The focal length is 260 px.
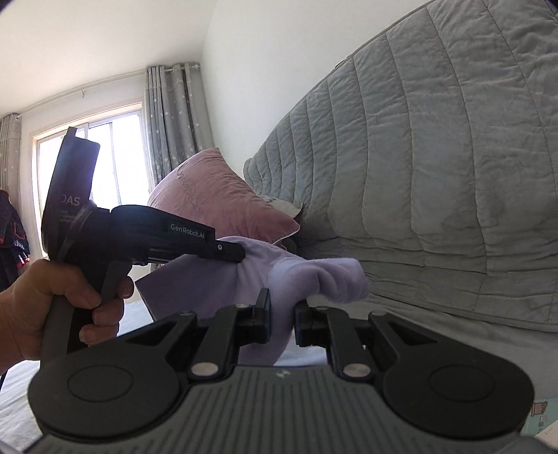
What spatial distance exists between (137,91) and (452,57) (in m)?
2.895

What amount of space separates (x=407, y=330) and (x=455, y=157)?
0.423 meters

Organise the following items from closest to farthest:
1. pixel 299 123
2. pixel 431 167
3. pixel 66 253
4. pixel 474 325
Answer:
pixel 66 253, pixel 474 325, pixel 431 167, pixel 299 123

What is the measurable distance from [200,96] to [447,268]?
2.788 metres

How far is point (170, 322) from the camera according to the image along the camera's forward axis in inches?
3.17

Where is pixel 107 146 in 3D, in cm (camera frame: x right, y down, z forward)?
(-186.2, -91.0, 222.9)

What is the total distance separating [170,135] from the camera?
2242 mm

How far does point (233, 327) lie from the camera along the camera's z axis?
0.081 meters

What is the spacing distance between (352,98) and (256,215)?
42.1 centimetres

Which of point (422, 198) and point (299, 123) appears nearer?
point (422, 198)

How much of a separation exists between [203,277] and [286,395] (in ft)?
0.540

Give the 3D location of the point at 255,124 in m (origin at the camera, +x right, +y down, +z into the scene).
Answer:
(-0.151, -0.649, 1.475)

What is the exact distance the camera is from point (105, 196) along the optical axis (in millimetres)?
2229

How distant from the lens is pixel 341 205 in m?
0.672

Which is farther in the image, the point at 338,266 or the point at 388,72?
the point at 388,72

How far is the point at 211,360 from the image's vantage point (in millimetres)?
61

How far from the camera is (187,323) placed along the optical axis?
3.15 inches

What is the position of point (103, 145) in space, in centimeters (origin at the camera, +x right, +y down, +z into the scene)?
(-190.9, -93.2, 220.8)

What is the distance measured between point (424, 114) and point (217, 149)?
886 millimetres

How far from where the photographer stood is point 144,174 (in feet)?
7.925

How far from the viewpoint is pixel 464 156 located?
1.142 ft

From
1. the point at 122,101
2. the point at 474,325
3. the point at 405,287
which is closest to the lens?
the point at 474,325
